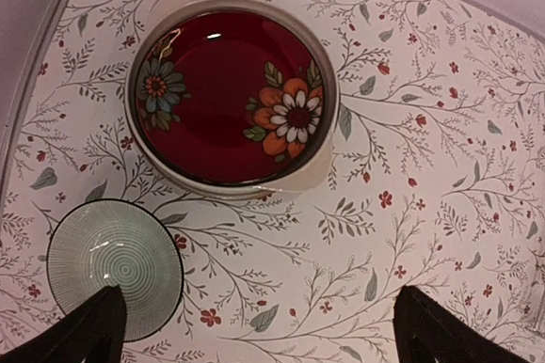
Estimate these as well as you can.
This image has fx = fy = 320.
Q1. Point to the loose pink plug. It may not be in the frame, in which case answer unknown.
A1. unknown

